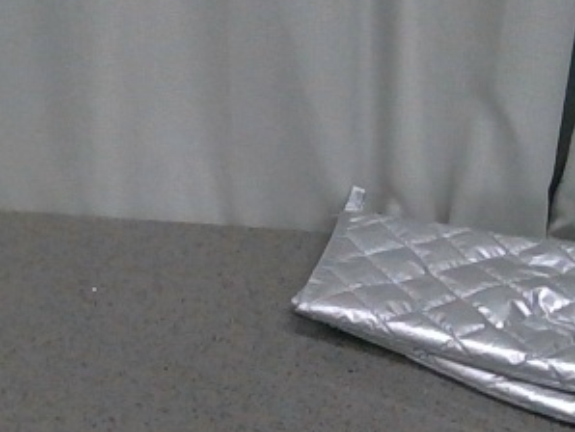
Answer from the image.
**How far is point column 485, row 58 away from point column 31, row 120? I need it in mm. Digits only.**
358

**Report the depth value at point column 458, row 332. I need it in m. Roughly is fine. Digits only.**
0.50

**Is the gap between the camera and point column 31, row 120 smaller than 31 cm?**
no

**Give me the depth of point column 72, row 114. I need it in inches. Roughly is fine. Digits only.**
24

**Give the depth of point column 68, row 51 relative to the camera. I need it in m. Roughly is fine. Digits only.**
0.60

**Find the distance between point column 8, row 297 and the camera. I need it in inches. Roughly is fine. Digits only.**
22

